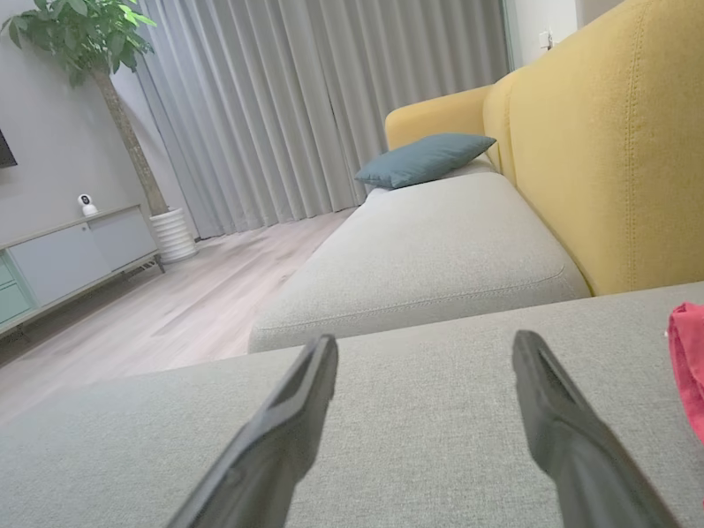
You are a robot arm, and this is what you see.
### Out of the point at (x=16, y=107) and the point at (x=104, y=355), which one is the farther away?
the point at (x=16, y=107)

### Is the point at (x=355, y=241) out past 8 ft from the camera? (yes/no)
no

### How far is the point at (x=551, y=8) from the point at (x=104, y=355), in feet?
7.9 ft

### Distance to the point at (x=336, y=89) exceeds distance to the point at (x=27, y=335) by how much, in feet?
3.6 ft

